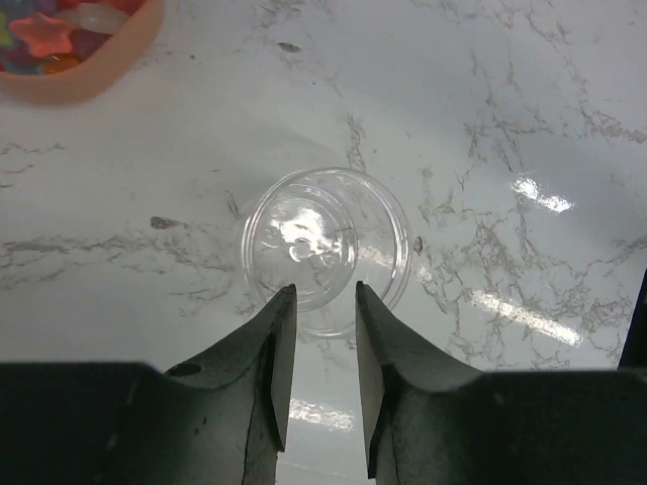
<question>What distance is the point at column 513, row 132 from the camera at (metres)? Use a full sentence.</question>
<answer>The point at column 513, row 132 is at a depth of 0.298 metres.</answer>
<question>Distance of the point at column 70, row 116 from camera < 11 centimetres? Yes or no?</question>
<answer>No</answer>
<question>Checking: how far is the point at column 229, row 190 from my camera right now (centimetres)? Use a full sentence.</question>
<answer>The distance from the camera to the point at column 229, row 190 is 22.9 centimetres.</answer>
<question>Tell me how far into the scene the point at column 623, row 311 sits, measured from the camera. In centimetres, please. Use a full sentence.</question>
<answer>In camera coordinates, the point at column 623, row 311 has a depth of 34.4 centimetres.</answer>
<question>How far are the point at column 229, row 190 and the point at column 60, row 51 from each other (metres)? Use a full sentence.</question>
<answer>In the real scene, the point at column 229, row 190 and the point at column 60, row 51 are separated by 0.099 metres, point to point.</answer>
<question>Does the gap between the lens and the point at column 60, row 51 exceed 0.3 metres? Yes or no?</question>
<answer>No</answer>
